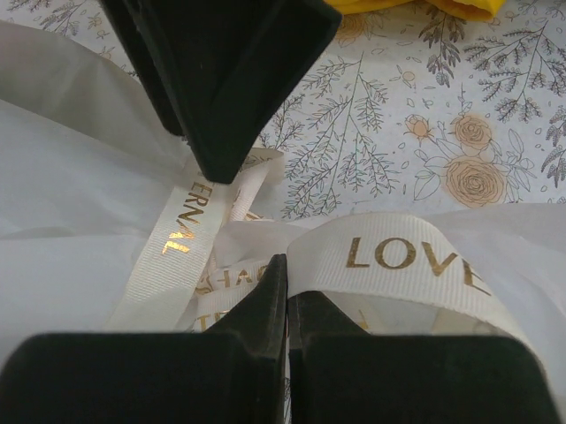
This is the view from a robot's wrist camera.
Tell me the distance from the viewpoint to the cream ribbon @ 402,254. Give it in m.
0.089 metres

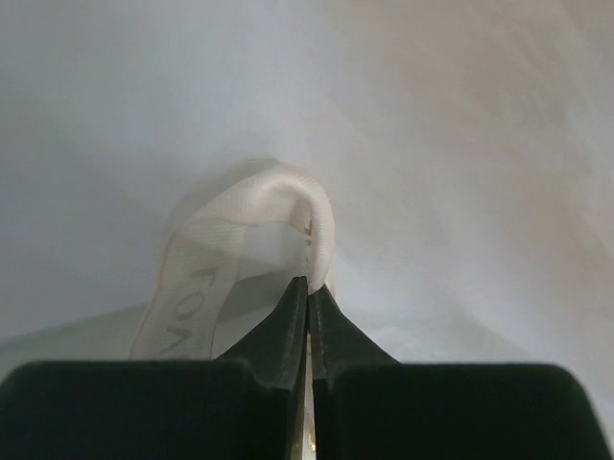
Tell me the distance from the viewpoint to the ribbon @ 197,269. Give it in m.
0.159 metres

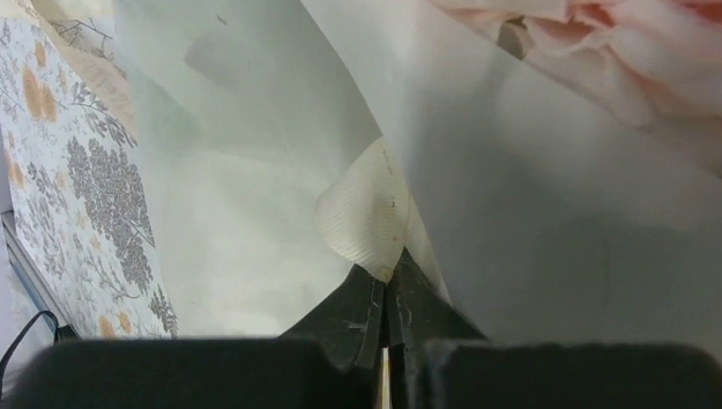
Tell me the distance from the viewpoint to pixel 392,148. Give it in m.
0.145 metres

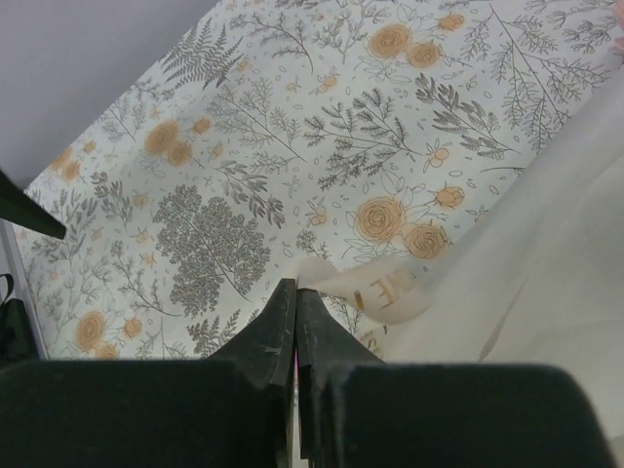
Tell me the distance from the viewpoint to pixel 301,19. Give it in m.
0.457 metres

